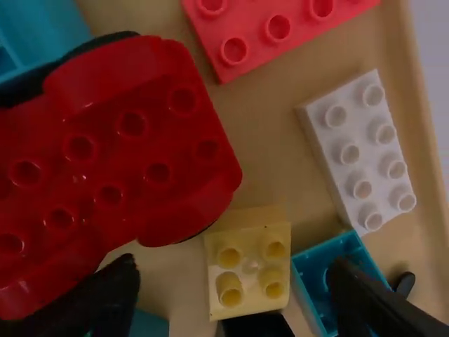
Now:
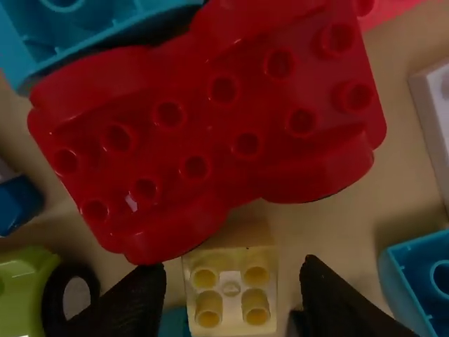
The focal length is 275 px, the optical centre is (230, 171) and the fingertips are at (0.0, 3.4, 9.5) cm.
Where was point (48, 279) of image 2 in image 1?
out of view
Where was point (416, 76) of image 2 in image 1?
[298, 107]
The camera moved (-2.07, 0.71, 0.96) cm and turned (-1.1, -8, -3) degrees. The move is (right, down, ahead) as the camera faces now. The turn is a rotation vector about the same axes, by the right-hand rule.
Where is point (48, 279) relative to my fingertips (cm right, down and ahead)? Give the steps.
Match in image 1: out of view, so can't triangulate
Estimated depth ~ 9.4 cm
Right of the camera = (x - centre x) * depth / focal length = (48 - 230) * 9.4 / 275 = -6.2 cm
Down from the camera = (y - centre y) * depth / focal length = (279 - 171) * 9.4 / 275 = 3.7 cm
From the fingertips = (right, down, depth) - fingertips = (-6.2, 3.7, 9.4) - (0.0, 3.4, 9.5) = (-6.2, 0.3, -0.1) cm
Between the fingers? no
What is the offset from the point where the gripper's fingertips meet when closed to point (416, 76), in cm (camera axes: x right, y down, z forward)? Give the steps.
Match in image 1: (298, 107)
Lens distortion: small
With the camera's turn undone = (298, 107) rotated by (1.1, 8, 3) degrees = (345, 103)
Disparity in x = 345 - 416 = -71 px
Pixels from centre = 345 - 230 = 115 px
Depth = (focal length * move right - pixels from centre * move ahead) / disparity = (275 * (-2.07) - 115 * 0.96) / (-71) = (-569.25 - 110.4) / (-71) = -679.65 / (-71) = 9.6 cm
Right of the camera ~ 6.6 cm
Down from the camera ~ -3.4 cm
From the fingertips = (right, down, depth) - fingertips = (6.6, -3.4, 9.6) - (0.0, 3.4, 9.5) = (6.6, -6.8, 0.1) cm
Between the fingers? no
